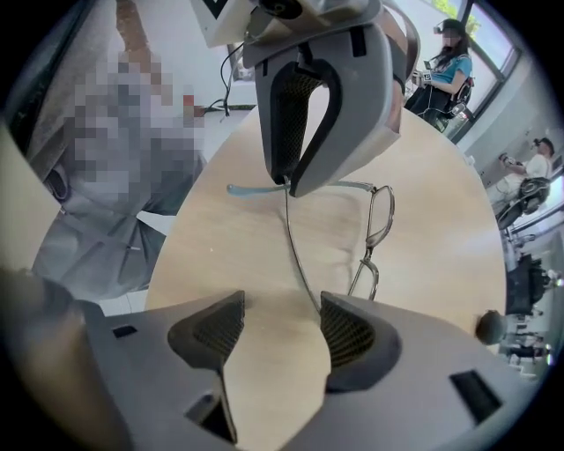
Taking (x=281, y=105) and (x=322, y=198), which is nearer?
(x=281, y=105)

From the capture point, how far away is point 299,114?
90 millimetres

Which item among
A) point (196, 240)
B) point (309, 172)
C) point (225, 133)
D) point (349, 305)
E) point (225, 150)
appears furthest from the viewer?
point (225, 133)

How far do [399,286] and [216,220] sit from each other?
0.726 ft

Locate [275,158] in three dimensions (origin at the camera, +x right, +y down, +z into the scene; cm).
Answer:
(-0.4, -6.5, 11.7)

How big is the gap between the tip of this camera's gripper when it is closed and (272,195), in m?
0.10

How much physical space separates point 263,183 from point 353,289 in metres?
0.15

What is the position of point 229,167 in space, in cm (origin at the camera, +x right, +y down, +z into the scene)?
(-6.8, -8.0, 16.4)

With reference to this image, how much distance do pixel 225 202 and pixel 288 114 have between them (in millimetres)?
110

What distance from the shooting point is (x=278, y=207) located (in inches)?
5.73

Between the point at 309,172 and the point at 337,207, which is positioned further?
the point at 337,207

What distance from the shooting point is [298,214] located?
14.4 centimetres

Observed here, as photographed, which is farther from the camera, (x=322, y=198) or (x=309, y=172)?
(x=322, y=198)

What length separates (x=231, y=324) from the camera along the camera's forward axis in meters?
0.08

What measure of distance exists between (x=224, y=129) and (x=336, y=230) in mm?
1978

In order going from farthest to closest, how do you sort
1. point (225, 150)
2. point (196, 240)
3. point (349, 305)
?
1. point (225, 150)
2. point (196, 240)
3. point (349, 305)

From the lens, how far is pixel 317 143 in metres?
0.08

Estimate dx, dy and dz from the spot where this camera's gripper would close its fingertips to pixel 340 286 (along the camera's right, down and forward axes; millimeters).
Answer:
(67, 6, 14)

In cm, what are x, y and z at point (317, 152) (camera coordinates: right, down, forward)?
(2.6, -5.3, 8.5)

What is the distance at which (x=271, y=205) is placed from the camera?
14.6 cm

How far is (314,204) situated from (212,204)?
11.8 cm

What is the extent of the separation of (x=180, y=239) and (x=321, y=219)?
0.530 feet

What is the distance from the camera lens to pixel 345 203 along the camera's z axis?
5.82 inches

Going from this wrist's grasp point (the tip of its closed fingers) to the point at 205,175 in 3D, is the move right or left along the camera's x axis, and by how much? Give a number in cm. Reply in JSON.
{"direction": "left", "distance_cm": 9.4}

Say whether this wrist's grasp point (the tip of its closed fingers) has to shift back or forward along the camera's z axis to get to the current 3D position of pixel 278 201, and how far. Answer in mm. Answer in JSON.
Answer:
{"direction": "forward", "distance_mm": 41}

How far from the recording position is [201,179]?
15.9cm

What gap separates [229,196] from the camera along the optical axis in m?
0.15
